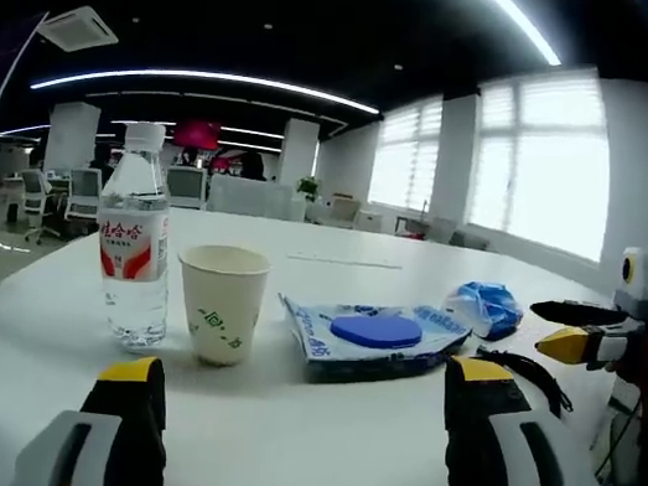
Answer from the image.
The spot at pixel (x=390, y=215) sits 4.14 metres from the camera.
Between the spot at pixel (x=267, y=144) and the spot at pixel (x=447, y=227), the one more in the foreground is the spot at pixel (x=447, y=227).
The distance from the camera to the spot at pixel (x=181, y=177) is 2.30 metres.
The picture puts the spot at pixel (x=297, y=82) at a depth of 3.78 metres.
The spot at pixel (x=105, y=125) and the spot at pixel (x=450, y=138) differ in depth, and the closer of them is the spot at pixel (x=450, y=138).
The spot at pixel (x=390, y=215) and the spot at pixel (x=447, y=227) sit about 1.71 metres from each other.
